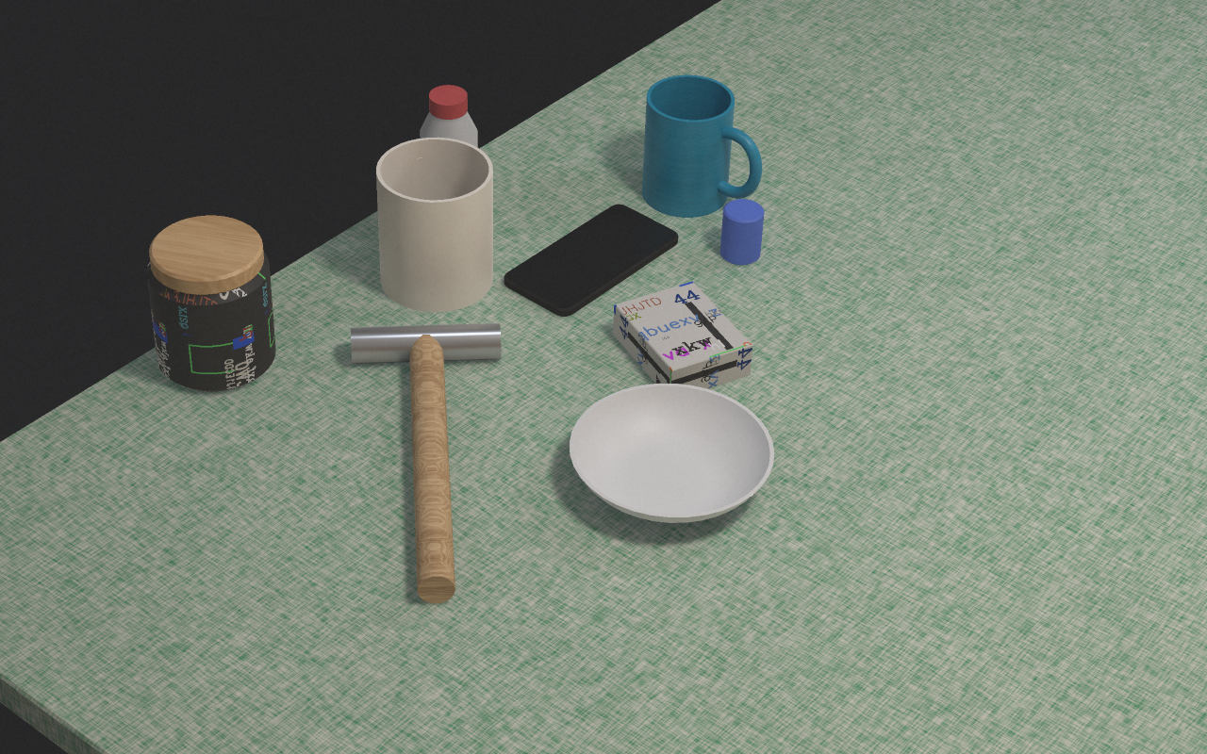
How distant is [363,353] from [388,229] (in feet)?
0.34

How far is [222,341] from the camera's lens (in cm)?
161.8

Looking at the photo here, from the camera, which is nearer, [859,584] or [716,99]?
[859,584]

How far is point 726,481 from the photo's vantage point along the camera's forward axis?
1586mm

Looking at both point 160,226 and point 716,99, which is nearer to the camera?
point 716,99

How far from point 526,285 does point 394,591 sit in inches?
13.39

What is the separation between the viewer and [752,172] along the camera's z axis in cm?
180.3

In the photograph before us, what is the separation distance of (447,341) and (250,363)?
0.474 feet

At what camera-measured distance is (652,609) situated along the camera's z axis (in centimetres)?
149.2

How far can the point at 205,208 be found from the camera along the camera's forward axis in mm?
3044

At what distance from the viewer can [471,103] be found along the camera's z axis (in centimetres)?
327.0

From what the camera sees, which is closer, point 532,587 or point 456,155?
point 532,587

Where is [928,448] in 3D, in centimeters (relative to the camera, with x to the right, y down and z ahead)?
(23.3, 5.1, 162.7)

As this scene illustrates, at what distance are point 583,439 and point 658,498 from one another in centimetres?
6.8

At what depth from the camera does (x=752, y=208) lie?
70.03 inches

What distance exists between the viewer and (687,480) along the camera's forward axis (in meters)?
1.59

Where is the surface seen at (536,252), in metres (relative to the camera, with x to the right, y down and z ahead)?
(-0.053, -0.099, 1.799)
